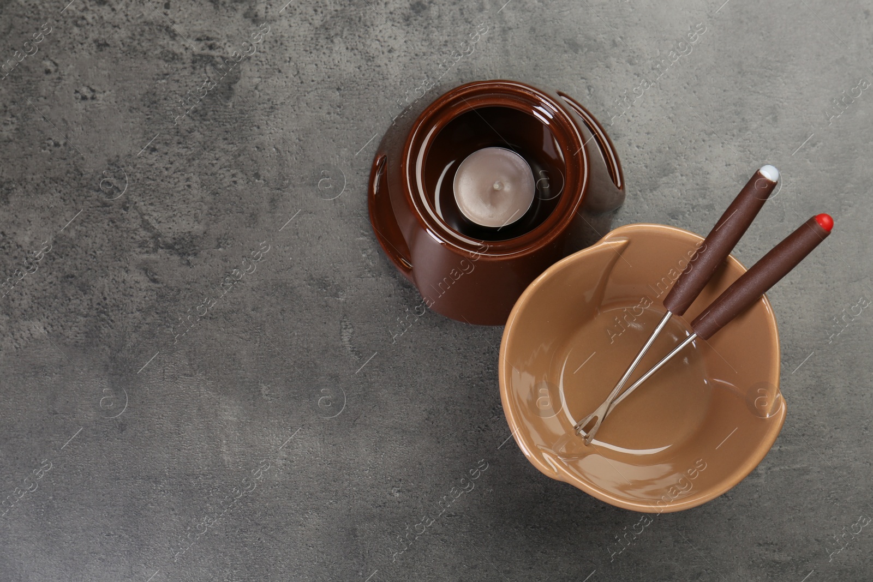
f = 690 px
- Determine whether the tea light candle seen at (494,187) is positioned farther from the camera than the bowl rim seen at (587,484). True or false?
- true
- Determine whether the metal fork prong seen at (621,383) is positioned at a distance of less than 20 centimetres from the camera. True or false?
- false
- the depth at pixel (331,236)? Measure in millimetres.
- 387 millimetres
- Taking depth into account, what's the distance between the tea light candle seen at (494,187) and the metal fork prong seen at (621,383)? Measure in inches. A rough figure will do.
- 4 inches
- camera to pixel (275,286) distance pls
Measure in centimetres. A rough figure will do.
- 39 centimetres
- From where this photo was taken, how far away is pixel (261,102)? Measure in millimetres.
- 391 millimetres
